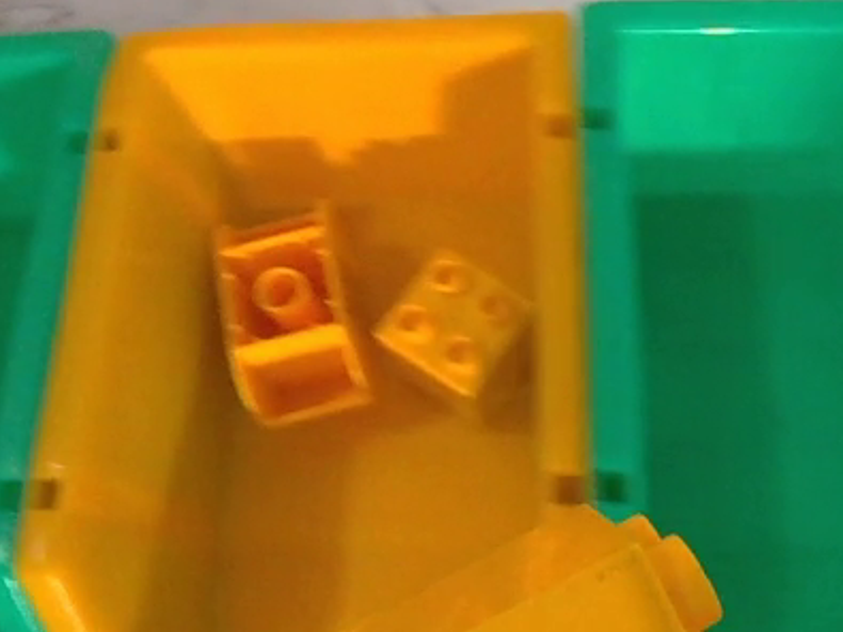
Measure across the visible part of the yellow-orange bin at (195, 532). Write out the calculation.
Physical size ≈ 12.0 cm
Edge pixels: (54, 369), (581, 347)
Size in the image = √((581 − 54)² + (369 − 347)²) = 527 px
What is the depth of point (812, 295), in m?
0.267
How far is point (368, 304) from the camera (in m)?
0.268
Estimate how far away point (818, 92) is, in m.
0.229
